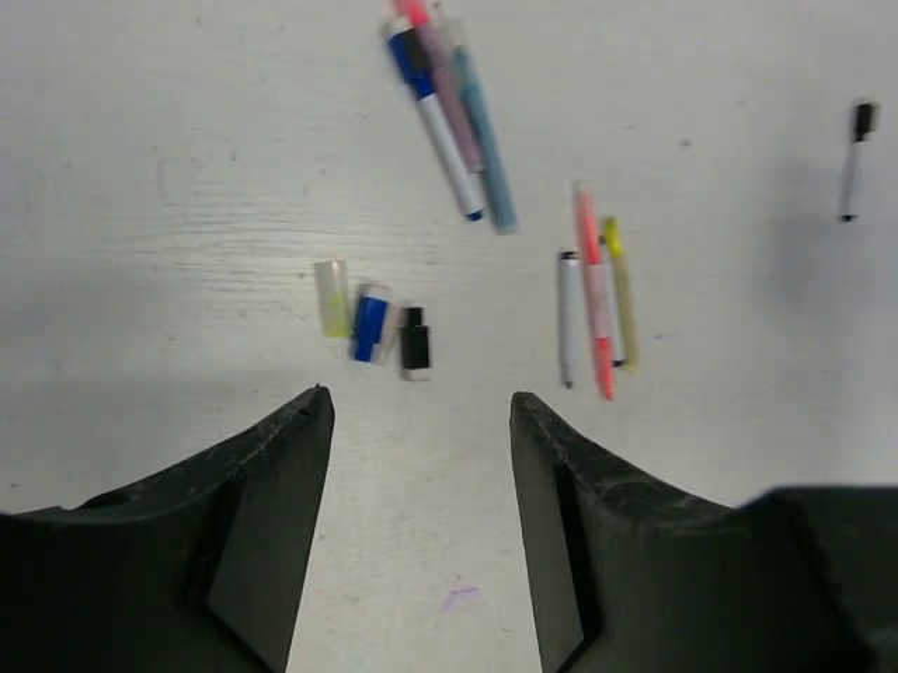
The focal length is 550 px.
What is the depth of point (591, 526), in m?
0.063
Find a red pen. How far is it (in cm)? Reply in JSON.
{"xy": [594, 274], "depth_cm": 35.4}
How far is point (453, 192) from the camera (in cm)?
31.1
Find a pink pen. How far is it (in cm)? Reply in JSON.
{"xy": [446, 91], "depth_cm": 29.3}
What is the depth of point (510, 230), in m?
0.330
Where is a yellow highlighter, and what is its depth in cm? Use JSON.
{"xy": [612, 232], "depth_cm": 36.1}
